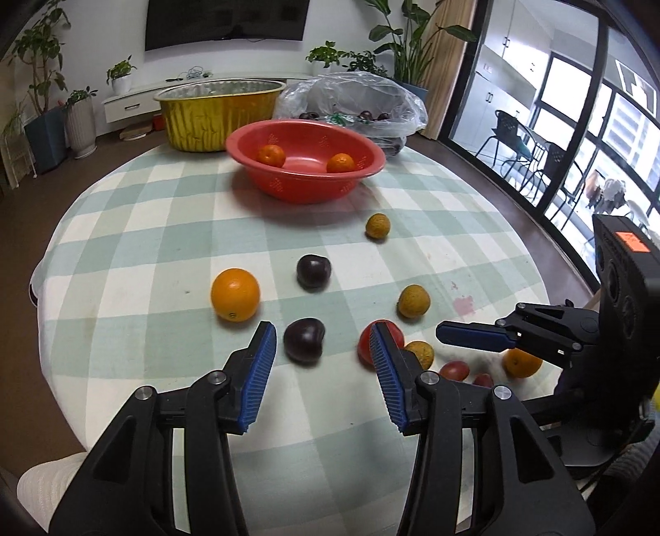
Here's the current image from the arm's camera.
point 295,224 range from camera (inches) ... 10.3
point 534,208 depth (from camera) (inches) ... 64.8
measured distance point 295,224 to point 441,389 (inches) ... 8.7
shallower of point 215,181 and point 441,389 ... point 441,389
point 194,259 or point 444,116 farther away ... point 444,116
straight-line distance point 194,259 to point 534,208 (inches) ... 99.3
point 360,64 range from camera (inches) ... 66.1
